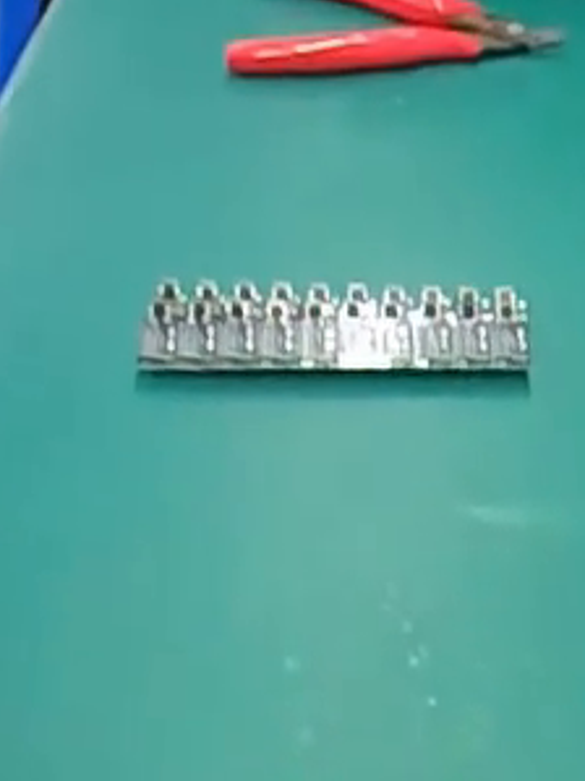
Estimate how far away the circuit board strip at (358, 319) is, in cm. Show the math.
Edge pixels: (142, 324), (529, 324)
Actual span ≈ 11.1 cm
Apparent span = 529 - 142 = 387 px
Focal length ≈ 1530 px
Depth = focal length * actual span / apparent span = 1530 * 11.1 / 387 = 43.9 cm
